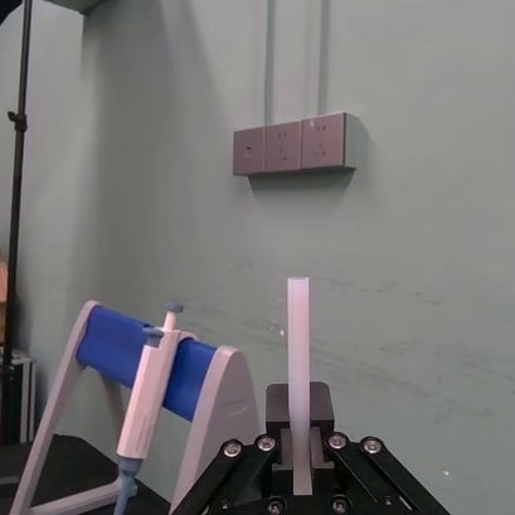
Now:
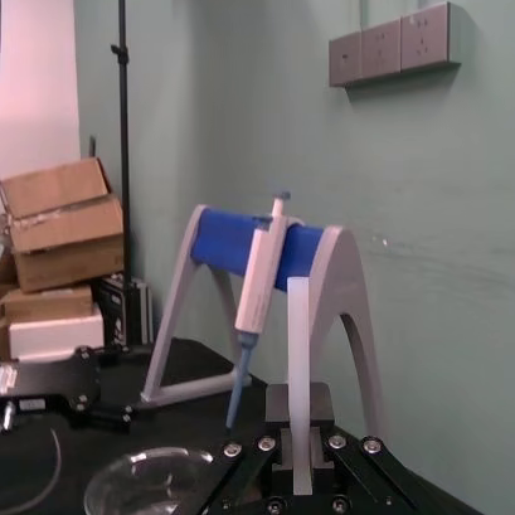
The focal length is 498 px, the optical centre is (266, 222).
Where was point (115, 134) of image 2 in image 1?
[8, 193]
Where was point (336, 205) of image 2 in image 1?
[236, 292]
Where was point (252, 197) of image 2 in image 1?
[151, 278]
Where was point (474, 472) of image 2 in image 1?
out of view
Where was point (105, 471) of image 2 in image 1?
out of view
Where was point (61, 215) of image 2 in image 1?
out of view
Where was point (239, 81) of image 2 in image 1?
[144, 156]
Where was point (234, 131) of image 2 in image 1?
[136, 206]
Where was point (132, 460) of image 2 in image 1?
out of view
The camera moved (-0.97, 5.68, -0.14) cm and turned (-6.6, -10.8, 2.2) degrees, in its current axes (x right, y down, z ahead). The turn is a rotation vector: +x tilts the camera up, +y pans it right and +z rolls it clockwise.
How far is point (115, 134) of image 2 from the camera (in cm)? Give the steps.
In image 1: (8, 193)
Lens distortion: small
Without the rotation = (8, 193) rotated by (6.6, 10.8, -2.2) degrees = (114, 147)
Shift in y = 147 − 134 = 13 px
Pixels from centre = 147 − 222 = -75 px
Depth = (focal length × move down − pixels from centre × move ahead) / shift = (498 × 5.68 − (-75) × (-0.14)) / 13 = (2828.64 − 10.5) / 13 = 2818.14 / 13 = 216.8 cm
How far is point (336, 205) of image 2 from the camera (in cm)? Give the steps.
In image 1: (236, 292)
Lens distortion: small
Without the rotation = (236, 292) rotated by (6.6, 10.8, -2.2) degrees = (332, 234)
Shift in y = 234 − 205 = 29 px
Pixels from centre = 234 − 222 = 12 px
Depth = (focal length × move down − pixels from centre × move ahead) / shift = (498 × 5.68 − 12 × (-0.14)) / 29 = (2828.64 − (-1.68)) / 29 = 2830.32 / 29 = 97.6 cm
